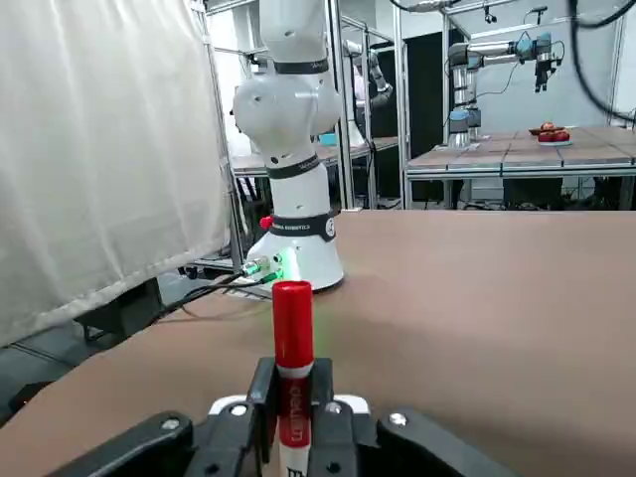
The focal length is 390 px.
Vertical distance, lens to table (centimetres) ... 31.2
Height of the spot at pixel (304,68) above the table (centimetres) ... 39.6
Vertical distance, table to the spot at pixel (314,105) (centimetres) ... 34.0
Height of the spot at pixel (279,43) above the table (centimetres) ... 43.0
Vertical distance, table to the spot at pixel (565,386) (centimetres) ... 0.0
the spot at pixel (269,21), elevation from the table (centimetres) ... 46.2
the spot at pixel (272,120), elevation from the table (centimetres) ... 32.3
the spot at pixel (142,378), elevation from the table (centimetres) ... 0.0
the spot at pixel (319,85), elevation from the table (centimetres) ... 36.9
